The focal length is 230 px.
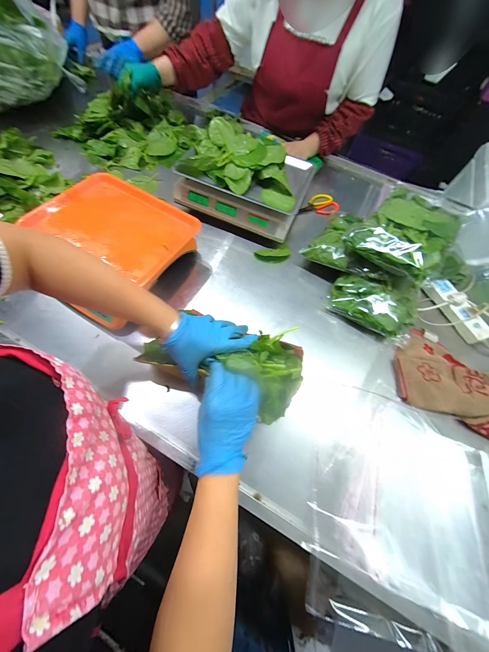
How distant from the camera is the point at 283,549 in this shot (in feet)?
3.00

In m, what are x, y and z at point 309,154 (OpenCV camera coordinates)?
(0.235, -0.637, 0.819)

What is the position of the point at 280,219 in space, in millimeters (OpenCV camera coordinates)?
(89, -277, 578)

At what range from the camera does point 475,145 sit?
106.0cm

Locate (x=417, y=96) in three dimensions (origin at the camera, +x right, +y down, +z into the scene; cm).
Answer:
(88.2, -117.9, 114.4)

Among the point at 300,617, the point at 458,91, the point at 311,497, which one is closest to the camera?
the point at 311,497

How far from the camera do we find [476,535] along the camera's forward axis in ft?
1.32

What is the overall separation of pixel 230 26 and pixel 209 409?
1.15 metres

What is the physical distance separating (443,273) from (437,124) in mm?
1281

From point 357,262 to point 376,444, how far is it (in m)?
0.39

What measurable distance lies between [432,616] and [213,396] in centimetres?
45.5

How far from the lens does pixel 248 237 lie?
63.7 centimetres

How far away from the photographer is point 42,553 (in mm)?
144

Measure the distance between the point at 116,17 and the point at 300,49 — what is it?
0.70 meters

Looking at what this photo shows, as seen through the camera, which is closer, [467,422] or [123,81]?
[467,422]

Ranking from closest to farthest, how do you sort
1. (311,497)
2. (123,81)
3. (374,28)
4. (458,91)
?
(311,497)
(374,28)
(123,81)
(458,91)

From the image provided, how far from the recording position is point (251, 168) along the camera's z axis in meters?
0.56

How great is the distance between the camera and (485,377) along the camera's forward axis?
1.720 ft

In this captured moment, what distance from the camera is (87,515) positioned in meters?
0.17

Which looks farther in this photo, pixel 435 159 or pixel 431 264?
pixel 435 159

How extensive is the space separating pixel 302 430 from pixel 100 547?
0.36 meters

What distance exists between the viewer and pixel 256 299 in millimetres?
571

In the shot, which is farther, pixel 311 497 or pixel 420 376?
pixel 420 376
